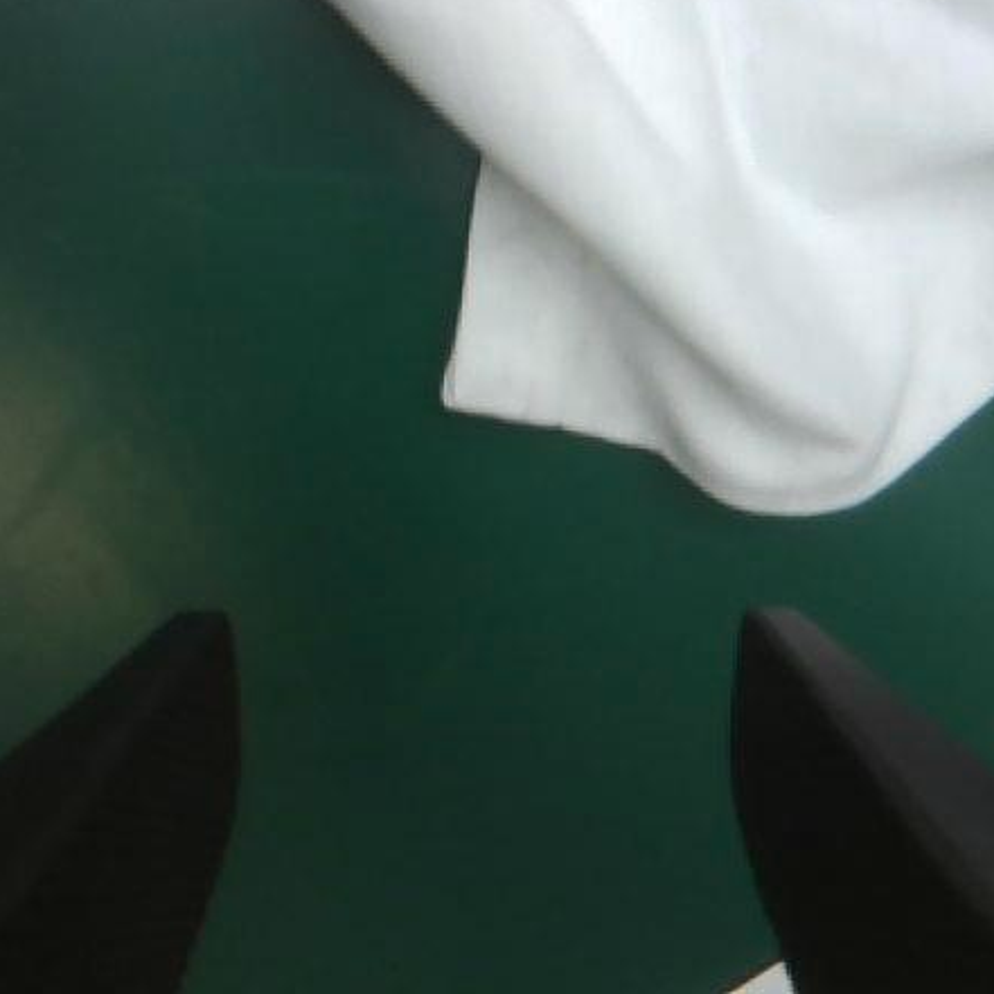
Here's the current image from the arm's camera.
Q: Vertically, in the gripper's view, how far is the T-shirt at (812, 158) from the jaws' center line? Reply in plain English.
A: In the tool frame, the up-or-down offset from the tool line to the T-shirt at (812, 158) is 0.04 meters up.
Q: How far ahead of the fingertips is the T-shirt at (812, 158), measured along the gripper's pointing direction? Reply in plain English.
A: To be level with the T-shirt at (812, 158), the gripper must still advance 0.08 meters.
Q: Exercise: find the lateral displacement from the fingertips to the T-shirt at (812, 158). Reply in plain English.
A: Relative to the jaws, the side-to-side position of the T-shirt at (812, 158) is 0.05 meters to the right.
